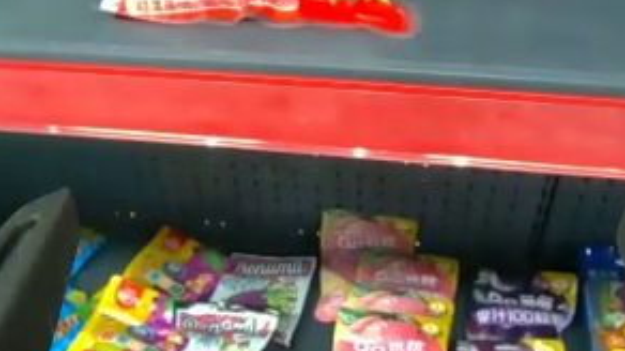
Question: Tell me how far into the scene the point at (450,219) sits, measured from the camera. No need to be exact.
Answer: It's 80 centimeters away.

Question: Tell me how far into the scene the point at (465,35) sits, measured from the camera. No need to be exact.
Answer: It's 40 centimeters away.

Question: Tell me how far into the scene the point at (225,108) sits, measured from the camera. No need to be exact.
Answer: It's 39 centimeters away.

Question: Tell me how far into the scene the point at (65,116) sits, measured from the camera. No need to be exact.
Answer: It's 40 centimeters away.

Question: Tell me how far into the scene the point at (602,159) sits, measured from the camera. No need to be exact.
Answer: It's 36 centimeters away.

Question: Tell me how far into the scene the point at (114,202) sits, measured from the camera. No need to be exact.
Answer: It's 88 centimeters away.

